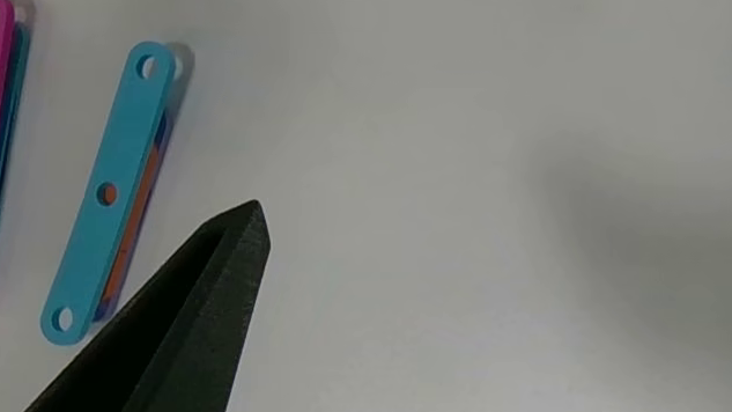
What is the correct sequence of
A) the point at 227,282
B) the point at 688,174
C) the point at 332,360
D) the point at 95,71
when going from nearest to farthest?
the point at 227,282, the point at 688,174, the point at 332,360, the point at 95,71

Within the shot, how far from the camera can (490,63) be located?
25.9 cm

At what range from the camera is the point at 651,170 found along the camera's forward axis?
9.10 inches

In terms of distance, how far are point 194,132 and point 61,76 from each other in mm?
70

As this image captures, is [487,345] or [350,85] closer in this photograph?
[487,345]

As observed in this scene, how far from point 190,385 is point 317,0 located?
21.7 cm

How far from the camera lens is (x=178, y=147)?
0.307 m

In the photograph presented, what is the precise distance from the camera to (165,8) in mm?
318

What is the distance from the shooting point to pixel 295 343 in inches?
10.83

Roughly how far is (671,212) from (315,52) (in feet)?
0.464

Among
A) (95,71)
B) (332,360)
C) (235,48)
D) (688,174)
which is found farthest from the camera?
(95,71)

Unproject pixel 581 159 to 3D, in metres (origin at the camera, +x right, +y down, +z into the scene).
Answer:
(0.071, -0.015, 0.241)

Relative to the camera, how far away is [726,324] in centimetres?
21.5

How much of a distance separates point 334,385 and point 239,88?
11.7 cm

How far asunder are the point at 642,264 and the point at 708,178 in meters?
0.034

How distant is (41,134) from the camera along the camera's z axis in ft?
1.103

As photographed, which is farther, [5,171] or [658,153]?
[5,171]

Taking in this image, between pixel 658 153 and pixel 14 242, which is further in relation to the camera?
pixel 14 242

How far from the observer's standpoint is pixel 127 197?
0.300 meters

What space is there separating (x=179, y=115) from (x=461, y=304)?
0.135 metres

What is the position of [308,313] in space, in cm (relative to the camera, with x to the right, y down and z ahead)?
(-2.0, 3.9, 27.5)

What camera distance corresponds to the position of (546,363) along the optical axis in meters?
0.236

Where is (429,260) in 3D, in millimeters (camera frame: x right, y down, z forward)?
(22, 19, 258)
